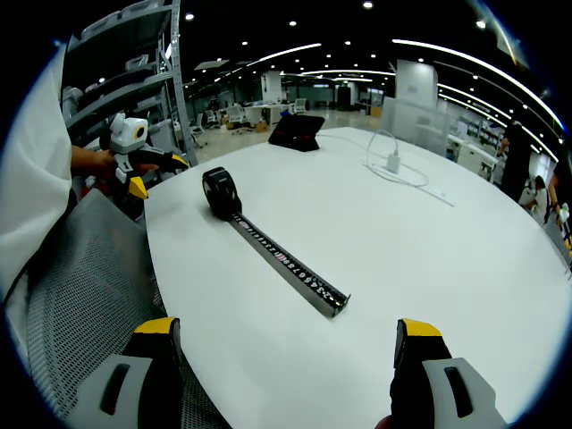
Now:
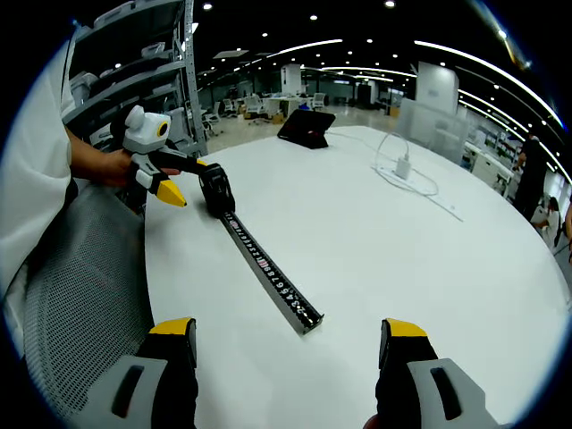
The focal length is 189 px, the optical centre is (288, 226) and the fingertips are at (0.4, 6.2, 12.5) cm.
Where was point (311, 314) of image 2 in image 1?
[337, 297]
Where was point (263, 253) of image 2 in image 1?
[279, 248]
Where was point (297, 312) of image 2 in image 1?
[323, 297]
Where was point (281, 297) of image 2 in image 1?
[305, 285]
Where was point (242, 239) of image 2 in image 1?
[256, 238]
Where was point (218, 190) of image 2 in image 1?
[226, 192]
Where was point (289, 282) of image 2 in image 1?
[310, 272]
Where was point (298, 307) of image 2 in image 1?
[324, 292]
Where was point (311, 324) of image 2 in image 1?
[339, 306]
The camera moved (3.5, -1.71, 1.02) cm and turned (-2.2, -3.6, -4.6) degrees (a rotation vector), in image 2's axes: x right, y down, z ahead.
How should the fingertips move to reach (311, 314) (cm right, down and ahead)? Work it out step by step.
Same point in image 1: (337, 297)
Lens distortion: small
With the camera's turn undone = (337, 297) rotated by (2.2, 3.6, 4.6) degrees = (343, 294)
Shift in x = 343 - 311 = 32 px
Pixels from centre = 343 - 288 = 55 px
Depth = (focal length × move right - pixels from centre × move ahead) / shift = (189 × 3.5 - 55 × 1.02) / 32 = (661.5 - 56.1) / 32 = 605.4 / 32 = 18.9 cm
Right of the camera ≈ 2.5 cm
Down from the camera ≈ 9.6 cm
From the fingertips = (right, down, depth) - fingertips = (2.5, 9.6, 18.9) - (0.4, 6.2, 12.5) = (2.1, 3.4, 6.4) cm
Between the fingers? no
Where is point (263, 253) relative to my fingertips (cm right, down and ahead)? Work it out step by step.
Same point in image 1: (279, 248)
Lens distortion: small
With the camera's turn undone = (279, 248) rotated by (2.2, 3.6, 4.6) degrees = (289, 240)
Shift in x = 289 - 263 = 26 px
Pixels from centre = 289 - 288 = 1 px
Depth = (focal length × move right - pixels from centre × move ahead) / shift = (189 × 3.5 - 1 × 1.02) / 26 = (661.5 - 1.02) / 26 = 660.48 / 26 = 25.4 cm
Right of the camera = (x - centre x) × depth / focal length = (263 - 288) × 25.4 / 189 = -3.4 cm
Down from the camera = (y - centre y) × depth / focal length = (253 - 226) × 25.4 / 189 = 3.6 cm
From the fingertips = (right, down, depth) - fingertips = (-3.4, 3.6, 25.4) - (0.4, 6.2, 12.5) = (-3.8, -2.6, 12.9) cm
Between the fingers? no
